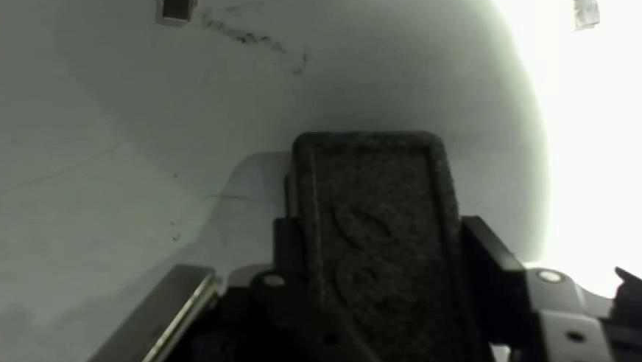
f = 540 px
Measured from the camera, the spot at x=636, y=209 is 0.204 meters away.
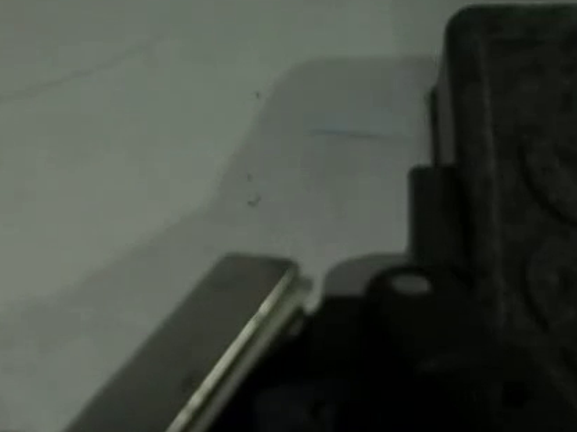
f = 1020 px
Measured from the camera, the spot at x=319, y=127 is 0.215 meters away.
